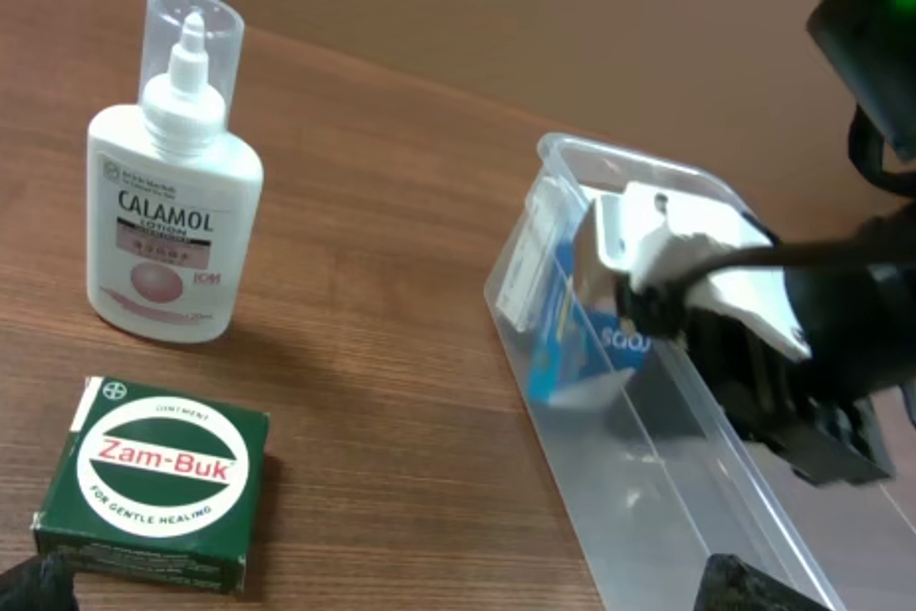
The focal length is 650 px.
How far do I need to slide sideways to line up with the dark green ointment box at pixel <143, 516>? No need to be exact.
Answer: left 8 cm
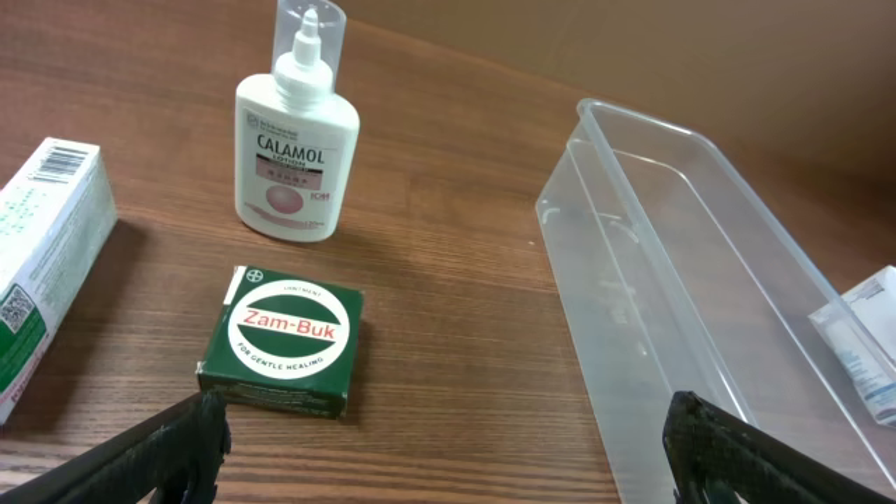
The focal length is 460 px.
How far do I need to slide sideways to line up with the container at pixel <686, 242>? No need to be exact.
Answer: right 20 cm
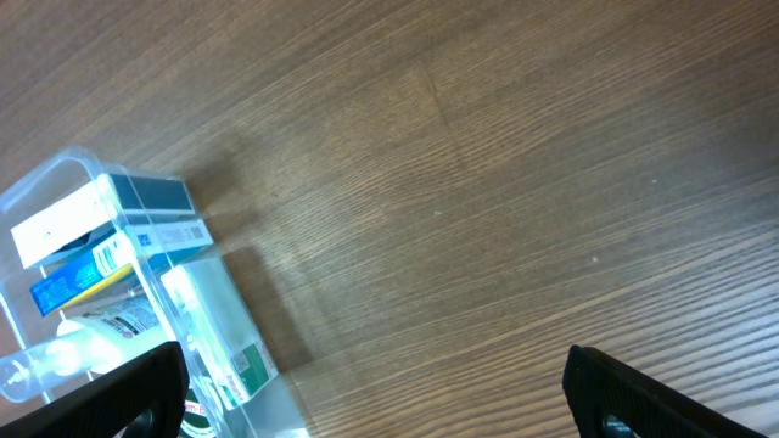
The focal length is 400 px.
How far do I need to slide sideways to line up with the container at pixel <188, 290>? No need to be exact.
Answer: left 16 cm
